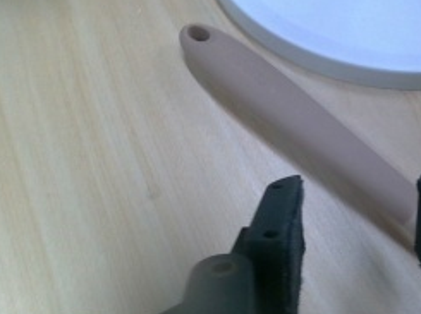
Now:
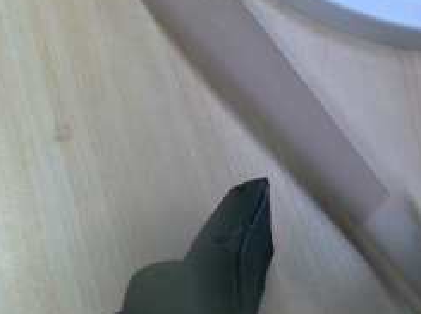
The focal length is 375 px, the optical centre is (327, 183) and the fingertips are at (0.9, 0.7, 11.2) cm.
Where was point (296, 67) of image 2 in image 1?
[330, 112]
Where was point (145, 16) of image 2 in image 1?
[205, 96]
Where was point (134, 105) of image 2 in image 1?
[206, 162]
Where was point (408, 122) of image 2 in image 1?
out of view
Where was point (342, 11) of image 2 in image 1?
[357, 68]
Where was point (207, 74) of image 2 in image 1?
[259, 131]
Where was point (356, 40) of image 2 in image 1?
[370, 89]
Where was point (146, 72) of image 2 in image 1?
[212, 137]
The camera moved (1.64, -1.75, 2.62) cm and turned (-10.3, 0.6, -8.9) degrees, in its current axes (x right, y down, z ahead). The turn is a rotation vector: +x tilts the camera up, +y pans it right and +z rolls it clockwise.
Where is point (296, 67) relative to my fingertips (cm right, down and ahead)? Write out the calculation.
In image 1: (330, 112)
Lens distortion: small
With the camera's turn undone = (330, 112) rotated by (10.3, -0.6, 8.9) degrees = (343, 40)
Parallax in x = 343 - 296 = 47 px
Pixels from centre = 343 - 327 = 16 px
Depth = (focal length · move right - pixels from centre · move ahead) / parallax = (375 · 1.64 - 16 · 2.62) / 47 = (615 - 41.92) / 47 = 573.08 / 47 = 12.2 cm
Right of the camera = (x - centre x) · depth / focal length = (296 - 327) · 12.2 / 375 = -1.0 cm
Down from the camera = (y - centre y) · depth / focal length = (67 - 183) · 12.2 / 375 = -3.8 cm
Offset = (right, down, depth) - fingertips = (-1.0, -3.8, 12.2) - (0.9, 0.7, 11.2) = (-1.9, -4.5, 1.0) cm
Would closing now pinch that exact spot? no
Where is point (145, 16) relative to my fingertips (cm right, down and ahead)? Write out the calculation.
In image 1: (205, 96)
Lens distortion: small
With the camera's turn undone = (205, 96) rotated by (10.3, -0.6, 8.9) degrees = (214, 1)
Parallax in x = 214 - 145 = 69 px
Pixels from centre = 214 - 327 = -113 px
Depth = (focal length · move right - pixels from centre · move ahead) / parallax = (375 · 1.64 - (-113) · 2.62) / 69 = (615 - (-296.06)) / 69 = 911.06 / 69 = 13.2 cm
Right of the camera = (x - centre x) · depth / focal length = (145 - 327) · 13.2 / 375 = -6.4 cm
Down from the camera = (y - centre y) · depth / focal length = (16 - 183) · 13.2 / 375 = -5.9 cm
Offset = (right, down, depth) - fingertips = (-6.4, -5.9, 13.2) - (0.9, 0.7, 11.2) = (-7.3, -6.6, 2.0) cm
Would closing now pinch that exact spot? no
